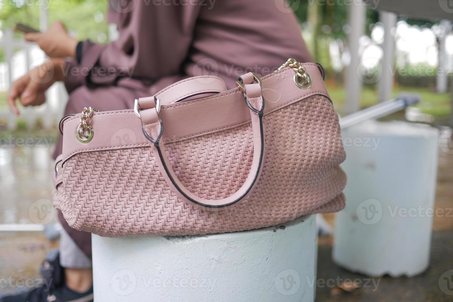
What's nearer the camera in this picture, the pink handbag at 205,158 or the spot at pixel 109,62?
The nearer one is the pink handbag at 205,158.

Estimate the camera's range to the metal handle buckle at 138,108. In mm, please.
The depth is 724 mm.

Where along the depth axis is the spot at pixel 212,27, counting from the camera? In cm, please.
Around 90.9 cm.

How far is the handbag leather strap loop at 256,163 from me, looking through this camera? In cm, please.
73.4 cm, roughly.

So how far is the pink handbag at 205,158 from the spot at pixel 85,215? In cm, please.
Close to 16.7 cm.

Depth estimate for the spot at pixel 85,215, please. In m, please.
Roughly 0.742 m.

